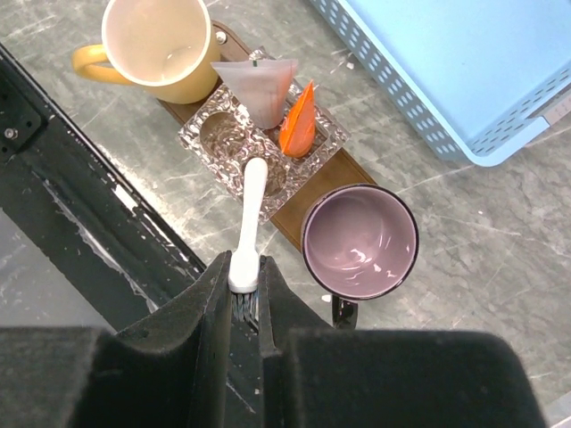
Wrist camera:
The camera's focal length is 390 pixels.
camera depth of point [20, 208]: 41 centimeters
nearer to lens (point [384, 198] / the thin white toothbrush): the thin white toothbrush
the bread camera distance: not visible
